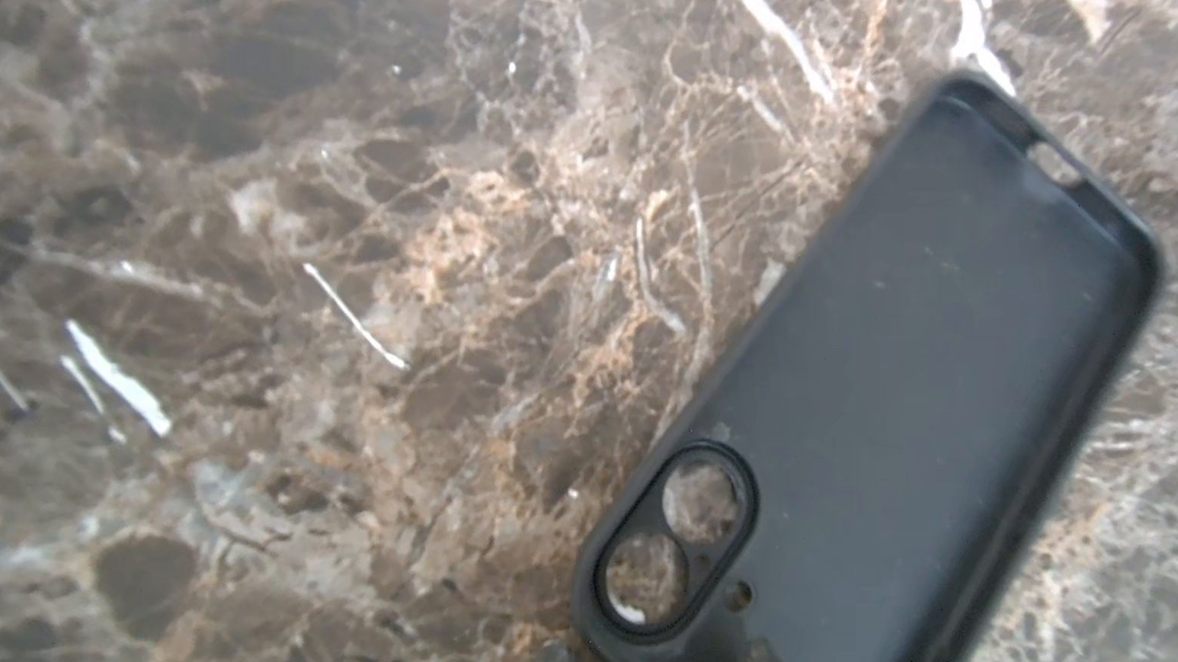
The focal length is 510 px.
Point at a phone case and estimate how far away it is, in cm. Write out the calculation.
Location: (918, 398)
Edges: (739, 341), (1025, 546)
Size in pixels = sqrt((1025 - 739)^2 + (546 - 341)^2) = 352 px
Physical size ≈ 7.7 cm
Depth = focal length * physical size / size in pixels = 510 * 7.7 / 352 = 11.2 cm
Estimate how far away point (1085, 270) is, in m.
0.126
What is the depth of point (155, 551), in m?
0.092
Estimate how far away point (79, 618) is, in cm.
8.9
